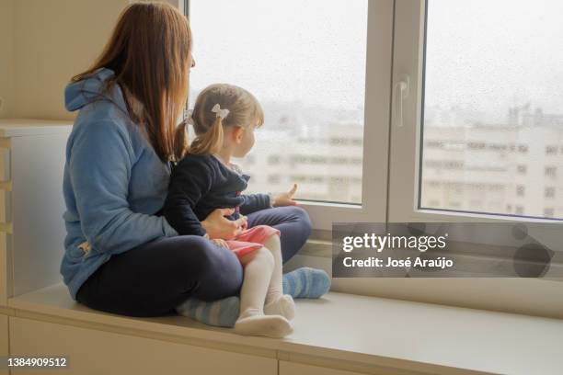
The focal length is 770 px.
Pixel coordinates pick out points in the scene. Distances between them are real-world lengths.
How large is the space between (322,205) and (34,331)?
0.76m

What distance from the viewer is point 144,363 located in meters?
1.68

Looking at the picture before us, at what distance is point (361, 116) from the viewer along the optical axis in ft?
6.28

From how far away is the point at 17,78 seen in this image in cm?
220

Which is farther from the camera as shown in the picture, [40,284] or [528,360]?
[40,284]

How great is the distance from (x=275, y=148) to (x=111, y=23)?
0.55 metres

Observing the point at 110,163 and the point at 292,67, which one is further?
the point at 292,67

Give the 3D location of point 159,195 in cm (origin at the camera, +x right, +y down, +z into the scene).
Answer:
(-27, 2, 169)

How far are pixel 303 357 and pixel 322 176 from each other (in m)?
0.57

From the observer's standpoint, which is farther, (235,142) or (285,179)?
(285,179)

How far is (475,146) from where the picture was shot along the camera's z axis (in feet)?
5.91

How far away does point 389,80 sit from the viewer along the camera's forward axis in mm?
1856

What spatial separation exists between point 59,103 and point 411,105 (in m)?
0.98

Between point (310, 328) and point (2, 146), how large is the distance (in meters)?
0.81

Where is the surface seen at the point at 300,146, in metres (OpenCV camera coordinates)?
(0.05, -0.11, 1.98)

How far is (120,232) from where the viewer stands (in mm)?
1593

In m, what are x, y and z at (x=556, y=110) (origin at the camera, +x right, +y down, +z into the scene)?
(0.61, -0.17, 1.72)

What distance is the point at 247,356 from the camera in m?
1.58

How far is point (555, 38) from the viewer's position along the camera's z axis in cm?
170

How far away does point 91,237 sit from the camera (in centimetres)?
161

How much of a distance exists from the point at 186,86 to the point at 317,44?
386mm
